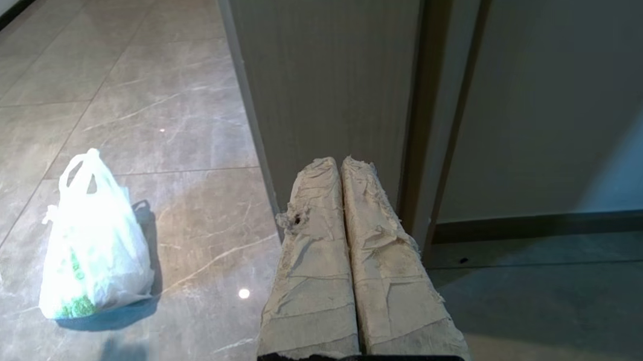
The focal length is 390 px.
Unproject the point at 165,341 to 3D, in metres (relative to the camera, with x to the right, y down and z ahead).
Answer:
(-0.337, 0.346, 0.807)

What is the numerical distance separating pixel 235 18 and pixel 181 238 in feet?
2.425

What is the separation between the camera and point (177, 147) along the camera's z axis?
122.5 cm

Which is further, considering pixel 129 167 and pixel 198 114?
pixel 198 114

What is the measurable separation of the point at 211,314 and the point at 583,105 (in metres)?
0.827

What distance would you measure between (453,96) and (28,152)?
53.98 inches

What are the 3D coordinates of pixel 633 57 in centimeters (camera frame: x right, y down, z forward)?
(48.1, -19.0, 62.3)

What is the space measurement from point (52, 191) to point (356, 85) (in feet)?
3.605

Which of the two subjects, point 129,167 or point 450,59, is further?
point 129,167

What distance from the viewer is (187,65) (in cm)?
154.8

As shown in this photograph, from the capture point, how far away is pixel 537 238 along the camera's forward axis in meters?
0.937

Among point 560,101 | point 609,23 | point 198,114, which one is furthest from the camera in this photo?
point 198,114

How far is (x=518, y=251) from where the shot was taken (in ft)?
3.007

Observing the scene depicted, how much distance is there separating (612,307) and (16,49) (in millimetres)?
2416

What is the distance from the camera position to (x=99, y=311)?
0.774 m

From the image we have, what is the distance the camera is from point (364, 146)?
1.645 ft

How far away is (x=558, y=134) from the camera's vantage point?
0.723 m

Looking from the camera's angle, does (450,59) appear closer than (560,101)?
Yes

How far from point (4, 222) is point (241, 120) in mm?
746

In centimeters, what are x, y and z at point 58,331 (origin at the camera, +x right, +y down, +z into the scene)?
(-59.3, 34.1, 83.1)

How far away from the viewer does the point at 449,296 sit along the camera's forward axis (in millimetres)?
840

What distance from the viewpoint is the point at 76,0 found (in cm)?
210.4

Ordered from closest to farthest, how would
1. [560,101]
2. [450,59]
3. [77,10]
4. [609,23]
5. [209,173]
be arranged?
[450,59], [609,23], [560,101], [209,173], [77,10]
